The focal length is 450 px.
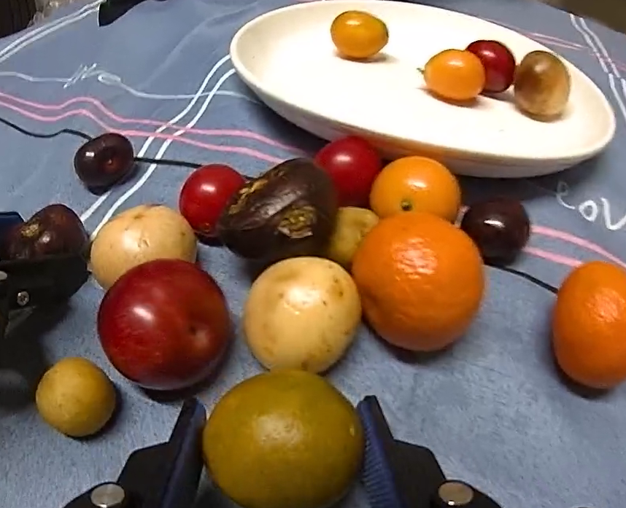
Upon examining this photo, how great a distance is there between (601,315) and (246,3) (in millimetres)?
455

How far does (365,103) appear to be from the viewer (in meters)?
0.264

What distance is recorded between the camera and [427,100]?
27.0cm

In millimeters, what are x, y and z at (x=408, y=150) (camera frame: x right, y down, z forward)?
(41, -45, 187)

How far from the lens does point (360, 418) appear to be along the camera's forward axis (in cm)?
10.4

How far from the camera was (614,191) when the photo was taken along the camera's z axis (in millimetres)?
217

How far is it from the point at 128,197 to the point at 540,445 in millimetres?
208

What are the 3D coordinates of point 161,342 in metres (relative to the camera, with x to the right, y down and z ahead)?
(-0.041, 0.024, 0.116)

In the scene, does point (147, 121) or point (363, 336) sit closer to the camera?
point (363, 336)

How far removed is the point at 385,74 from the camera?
0.968 feet

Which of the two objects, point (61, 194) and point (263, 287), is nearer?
point (263, 287)

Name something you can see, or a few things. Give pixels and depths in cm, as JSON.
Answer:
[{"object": "big orange", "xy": [418, 279], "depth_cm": 12.9}, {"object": "red plum", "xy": [164, 323], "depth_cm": 11.6}, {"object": "tangerine", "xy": [598, 323], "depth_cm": 12.2}, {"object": "greenish-yellow citrus fruit", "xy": [283, 441], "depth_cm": 9.1}, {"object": "pale yellow fruit", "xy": [301, 312], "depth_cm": 12.7}]

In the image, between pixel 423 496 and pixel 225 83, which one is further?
pixel 225 83

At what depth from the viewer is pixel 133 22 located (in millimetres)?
415

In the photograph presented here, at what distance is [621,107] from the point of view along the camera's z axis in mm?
291

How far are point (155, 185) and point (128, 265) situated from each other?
0.078 metres

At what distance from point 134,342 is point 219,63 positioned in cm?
24.8

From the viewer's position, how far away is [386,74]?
295 mm
